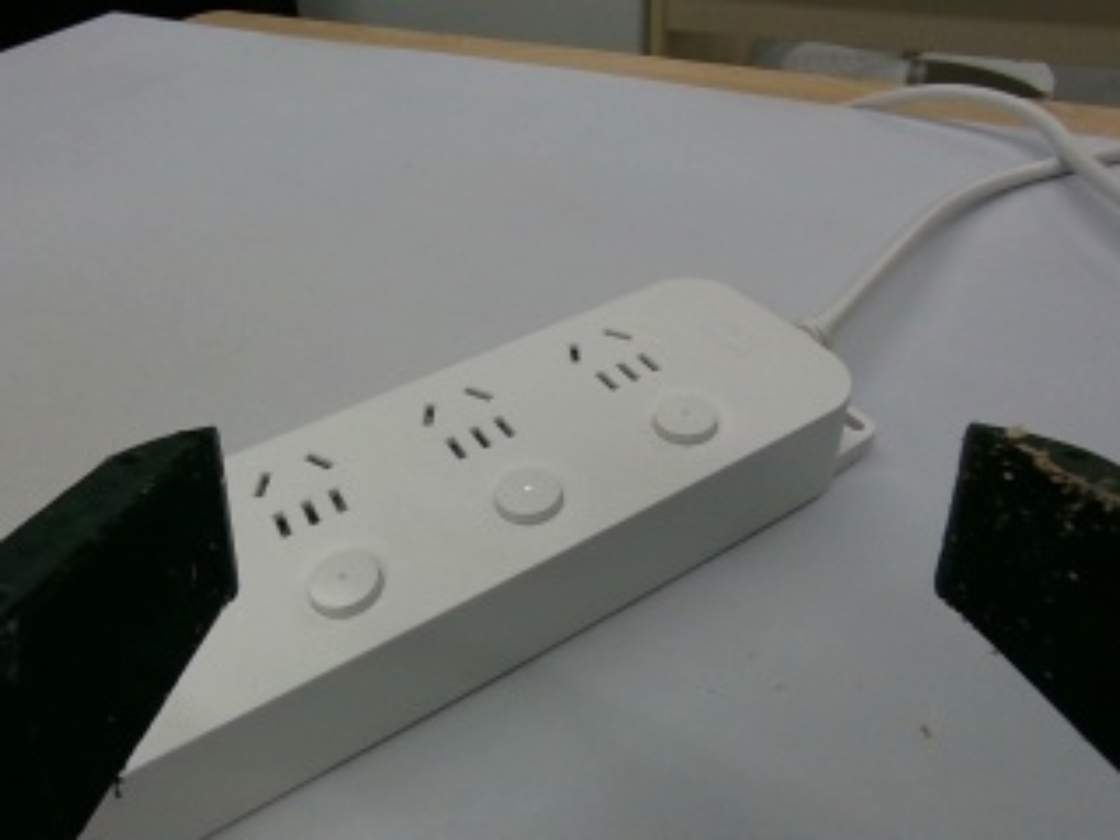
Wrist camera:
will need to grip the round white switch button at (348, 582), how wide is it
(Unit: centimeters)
About 1.4 centimeters.

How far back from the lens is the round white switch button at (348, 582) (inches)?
That's 5.7 inches.

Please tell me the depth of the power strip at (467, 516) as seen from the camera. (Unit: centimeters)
15.7 centimeters or so.

